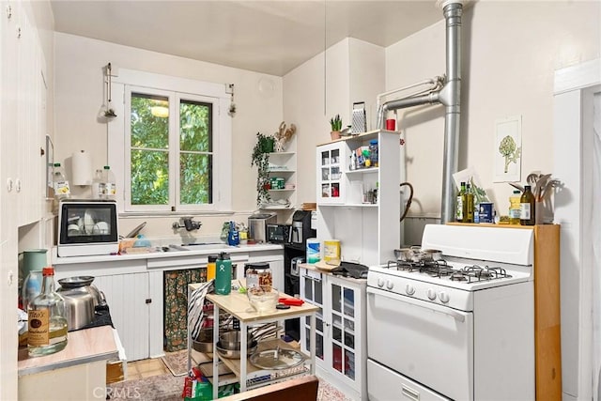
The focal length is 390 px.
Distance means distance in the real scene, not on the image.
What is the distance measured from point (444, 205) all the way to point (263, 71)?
2.75 meters

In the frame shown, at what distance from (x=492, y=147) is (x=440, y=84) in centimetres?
64

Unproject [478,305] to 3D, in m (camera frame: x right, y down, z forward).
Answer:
(0.91, 0.54, 2.01)

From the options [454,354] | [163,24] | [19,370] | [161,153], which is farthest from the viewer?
[161,153]

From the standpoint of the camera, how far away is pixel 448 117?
2.91m

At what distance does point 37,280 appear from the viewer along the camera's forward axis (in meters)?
1.52

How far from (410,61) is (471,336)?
2477 mm

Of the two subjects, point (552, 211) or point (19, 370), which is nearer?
point (19, 370)

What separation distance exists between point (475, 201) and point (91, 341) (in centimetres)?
237

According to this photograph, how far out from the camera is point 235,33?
3.59 meters

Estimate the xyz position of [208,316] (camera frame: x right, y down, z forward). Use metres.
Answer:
(-0.61, 0.77, 2.61)

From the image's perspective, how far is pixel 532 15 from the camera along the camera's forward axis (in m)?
2.57

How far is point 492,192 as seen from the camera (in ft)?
9.23

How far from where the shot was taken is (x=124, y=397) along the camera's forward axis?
108 inches

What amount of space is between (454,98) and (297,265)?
6.76 ft

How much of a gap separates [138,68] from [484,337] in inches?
150

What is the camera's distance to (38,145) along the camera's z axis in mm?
1990

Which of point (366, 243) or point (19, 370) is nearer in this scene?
point (19, 370)

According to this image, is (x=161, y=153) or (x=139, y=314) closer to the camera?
(x=139, y=314)

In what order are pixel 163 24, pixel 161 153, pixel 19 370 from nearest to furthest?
pixel 19 370 → pixel 163 24 → pixel 161 153

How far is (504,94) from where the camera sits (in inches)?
108

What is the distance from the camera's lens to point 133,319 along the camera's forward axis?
3320 millimetres

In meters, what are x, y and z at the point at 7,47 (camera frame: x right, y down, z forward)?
(-0.84, -0.44, 1.12)
